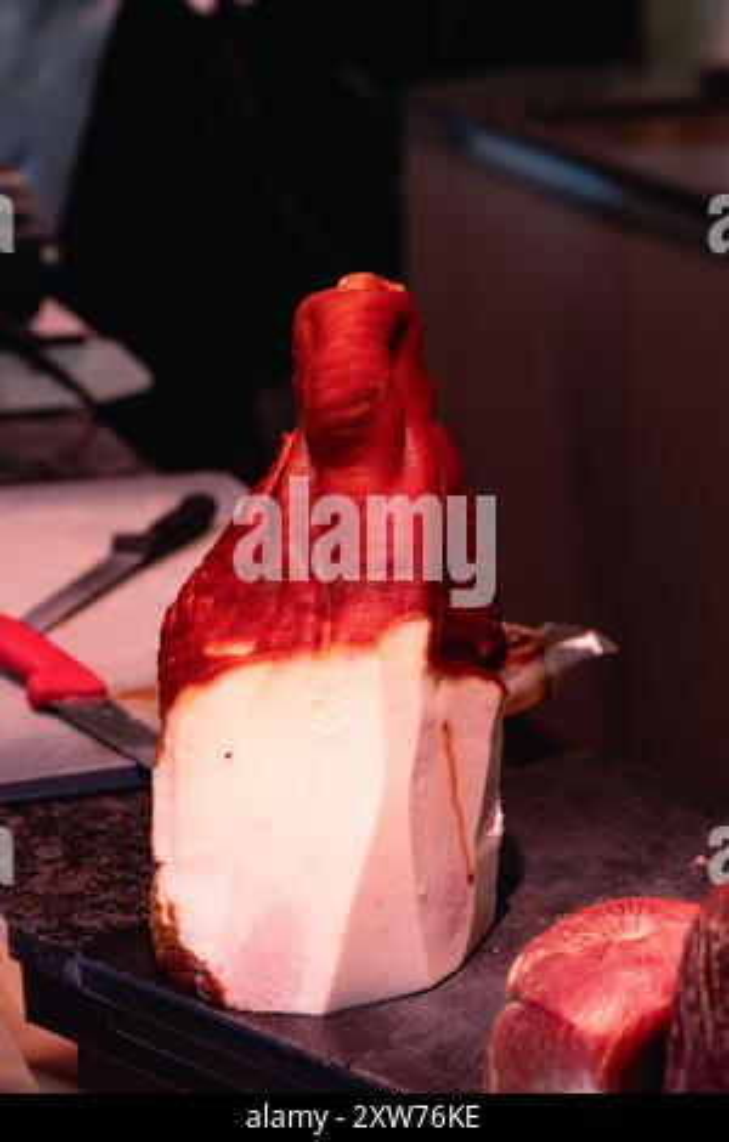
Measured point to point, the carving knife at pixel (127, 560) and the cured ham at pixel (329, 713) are 2.2 feet apart.
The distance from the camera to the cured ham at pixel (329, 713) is 5.4 feet.
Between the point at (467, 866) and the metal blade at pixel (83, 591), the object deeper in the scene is the metal blade at pixel (83, 591).
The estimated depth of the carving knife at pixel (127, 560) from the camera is 7.5 feet.
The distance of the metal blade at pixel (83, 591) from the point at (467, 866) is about 1.9 feet.
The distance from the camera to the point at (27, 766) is 6.4 feet.
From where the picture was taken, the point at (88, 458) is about 8.7 feet away.
